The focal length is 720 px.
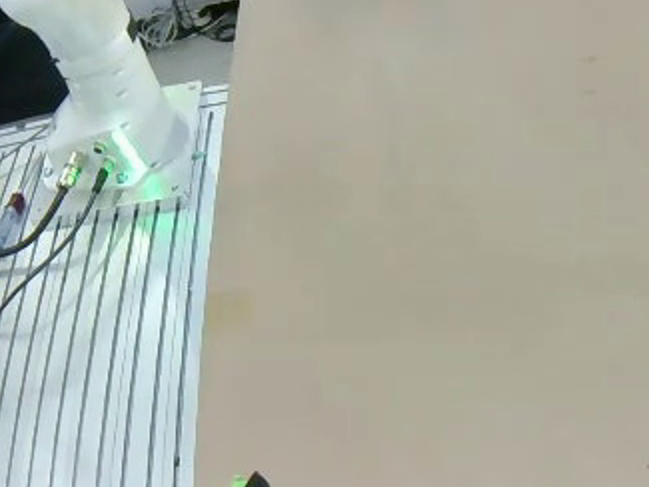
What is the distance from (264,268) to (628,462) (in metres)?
0.37

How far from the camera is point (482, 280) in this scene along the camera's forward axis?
619 mm

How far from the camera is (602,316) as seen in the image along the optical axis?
0.57 metres

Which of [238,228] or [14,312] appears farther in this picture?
[14,312]

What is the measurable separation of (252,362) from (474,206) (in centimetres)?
25.6

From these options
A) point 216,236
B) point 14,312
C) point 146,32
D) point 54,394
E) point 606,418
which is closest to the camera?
point 606,418

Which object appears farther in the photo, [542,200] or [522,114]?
[522,114]

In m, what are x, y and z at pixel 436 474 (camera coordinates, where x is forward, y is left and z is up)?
(0.520, -0.083, -0.176)

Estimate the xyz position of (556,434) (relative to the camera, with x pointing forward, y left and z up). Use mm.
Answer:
(518, -178, -148)

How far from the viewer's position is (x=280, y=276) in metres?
0.67

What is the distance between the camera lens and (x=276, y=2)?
965mm

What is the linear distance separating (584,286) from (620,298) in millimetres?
34

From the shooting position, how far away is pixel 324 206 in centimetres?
70.9

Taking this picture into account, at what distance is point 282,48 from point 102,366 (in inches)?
17.68

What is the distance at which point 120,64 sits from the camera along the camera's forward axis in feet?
2.87

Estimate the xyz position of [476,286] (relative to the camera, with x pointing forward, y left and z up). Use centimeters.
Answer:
(61.7, -13.3, -3.8)

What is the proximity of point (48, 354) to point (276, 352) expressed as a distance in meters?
0.38

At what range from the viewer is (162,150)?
98.2cm

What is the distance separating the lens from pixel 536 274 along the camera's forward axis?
612mm

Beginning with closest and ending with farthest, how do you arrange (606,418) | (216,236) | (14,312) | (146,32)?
(606,418) → (216,236) → (14,312) → (146,32)

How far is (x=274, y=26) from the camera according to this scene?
3.042 feet

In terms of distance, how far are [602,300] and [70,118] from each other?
739 mm

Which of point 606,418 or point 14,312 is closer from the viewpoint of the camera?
point 606,418
